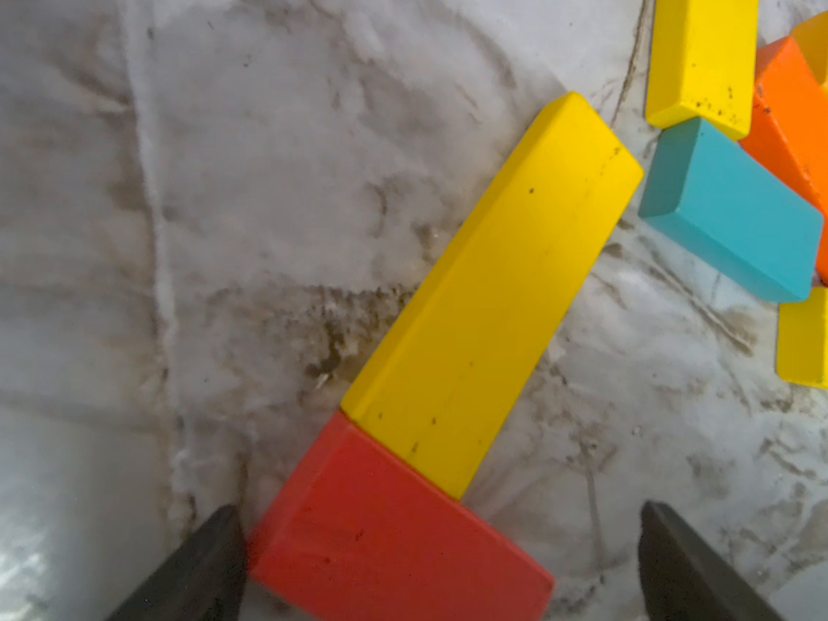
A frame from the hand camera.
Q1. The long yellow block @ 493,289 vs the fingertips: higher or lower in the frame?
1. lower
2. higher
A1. 2.

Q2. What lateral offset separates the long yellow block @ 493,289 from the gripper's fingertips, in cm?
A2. Right 1.0 centimetres

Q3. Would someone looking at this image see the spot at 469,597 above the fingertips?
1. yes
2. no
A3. 2.

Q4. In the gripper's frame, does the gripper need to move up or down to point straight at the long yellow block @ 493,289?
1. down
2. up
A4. 2.

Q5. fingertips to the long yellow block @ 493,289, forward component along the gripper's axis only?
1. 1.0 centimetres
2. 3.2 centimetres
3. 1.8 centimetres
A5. 2.

